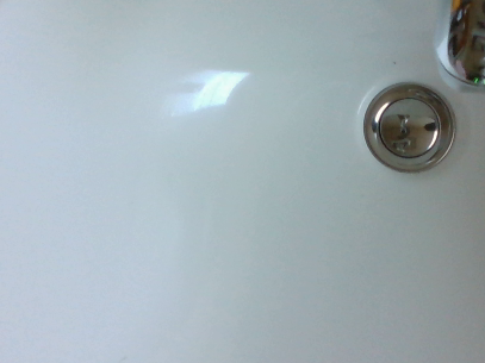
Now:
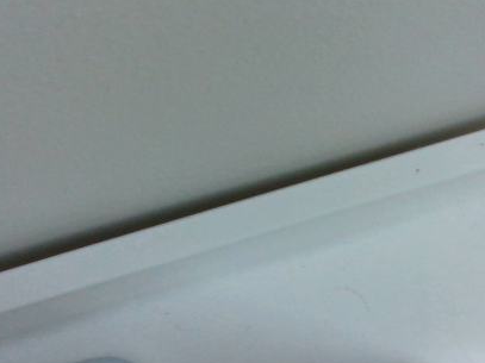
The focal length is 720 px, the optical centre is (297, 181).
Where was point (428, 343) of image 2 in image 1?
out of view
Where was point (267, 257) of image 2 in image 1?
out of view
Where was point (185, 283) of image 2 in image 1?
out of view
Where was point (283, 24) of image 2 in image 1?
out of view
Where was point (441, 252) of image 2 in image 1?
out of view
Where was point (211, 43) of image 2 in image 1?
out of view
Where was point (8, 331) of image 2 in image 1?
out of view
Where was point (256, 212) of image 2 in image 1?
out of view
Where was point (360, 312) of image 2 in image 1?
out of view
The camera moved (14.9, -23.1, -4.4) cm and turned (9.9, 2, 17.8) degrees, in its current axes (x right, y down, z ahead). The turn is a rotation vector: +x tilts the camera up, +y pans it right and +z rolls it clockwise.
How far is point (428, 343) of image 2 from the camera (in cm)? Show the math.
Match in image 1: out of view, so can't triangulate
Depth ≈ 37.4 cm
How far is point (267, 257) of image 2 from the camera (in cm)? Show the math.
Match in image 1: out of view, so can't triangulate
Depth ≈ 37.7 cm
